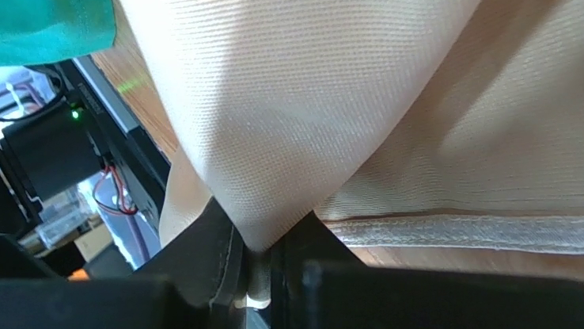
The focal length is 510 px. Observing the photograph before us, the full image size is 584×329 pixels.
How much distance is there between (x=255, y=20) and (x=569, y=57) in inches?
1.76

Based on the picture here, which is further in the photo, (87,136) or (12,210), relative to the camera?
(87,136)

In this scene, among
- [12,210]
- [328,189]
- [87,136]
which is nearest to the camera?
[328,189]

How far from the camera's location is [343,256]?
0.09 m

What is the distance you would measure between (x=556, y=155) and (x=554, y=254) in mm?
21

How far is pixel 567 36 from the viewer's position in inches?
2.73

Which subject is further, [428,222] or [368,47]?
[428,222]

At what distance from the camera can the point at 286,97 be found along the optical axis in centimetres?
8.6

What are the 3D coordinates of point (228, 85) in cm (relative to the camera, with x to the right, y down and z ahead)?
(-1.1, -1.3, 8.5)

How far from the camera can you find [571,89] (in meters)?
0.07

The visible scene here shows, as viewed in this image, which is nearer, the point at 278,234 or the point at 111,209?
the point at 278,234

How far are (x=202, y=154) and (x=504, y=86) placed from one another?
53 mm

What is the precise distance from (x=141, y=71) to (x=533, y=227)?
0.20 meters

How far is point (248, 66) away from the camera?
3.25 inches

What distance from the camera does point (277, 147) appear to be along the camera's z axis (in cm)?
9.2

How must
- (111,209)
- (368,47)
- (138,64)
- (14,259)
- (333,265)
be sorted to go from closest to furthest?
(333,265) → (368,47) → (14,259) → (138,64) → (111,209)

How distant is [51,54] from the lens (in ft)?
0.75

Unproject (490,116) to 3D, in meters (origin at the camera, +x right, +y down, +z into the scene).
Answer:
(0.033, -0.008, 0.088)

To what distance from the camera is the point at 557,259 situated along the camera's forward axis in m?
0.09

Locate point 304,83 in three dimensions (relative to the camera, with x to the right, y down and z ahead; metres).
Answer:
(0.002, -0.013, 0.084)

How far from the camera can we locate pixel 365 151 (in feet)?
0.31

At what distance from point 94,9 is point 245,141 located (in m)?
0.16
